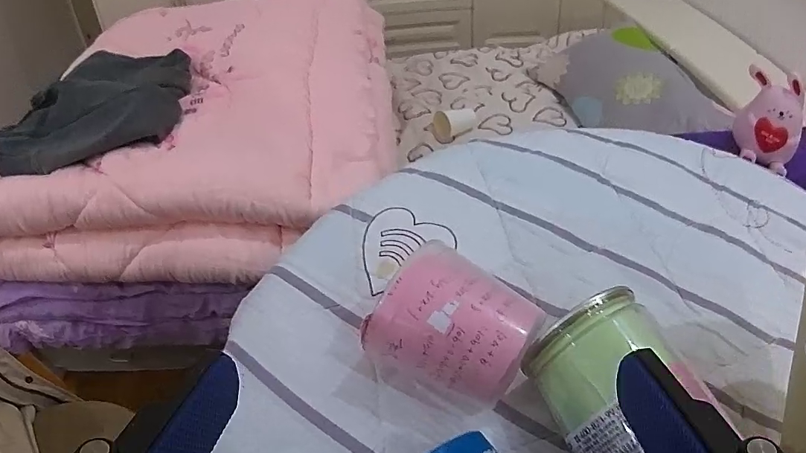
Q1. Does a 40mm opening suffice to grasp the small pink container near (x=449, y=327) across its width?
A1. No.

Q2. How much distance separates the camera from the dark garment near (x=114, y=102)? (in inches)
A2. 26.2in.

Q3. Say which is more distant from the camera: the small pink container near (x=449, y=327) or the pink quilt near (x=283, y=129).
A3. The pink quilt.

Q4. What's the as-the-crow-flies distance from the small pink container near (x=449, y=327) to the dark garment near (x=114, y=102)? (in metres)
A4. 0.779m.

